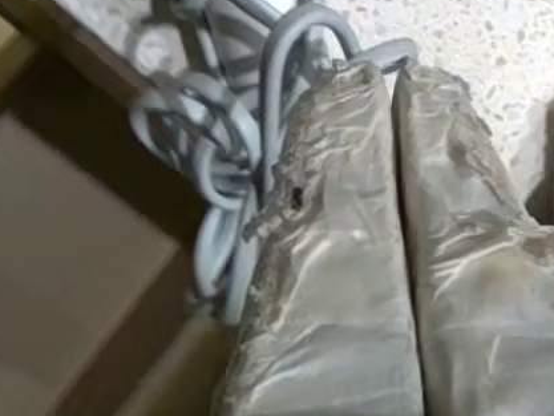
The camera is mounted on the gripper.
the spot at (x=149, y=229) z distance from camera	89.2 cm
the spot at (x=153, y=322) z distance from camera	85.6 cm
the spot at (x=263, y=17) z distance from camera	23.9 cm
the spot at (x=51, y=170) z distance from camera	83.4 cm
the spot at (x=174, y=281) z distance from camera	87.6 cm
the spot at (x=88, y=382) z distance from camera	87.1 cm
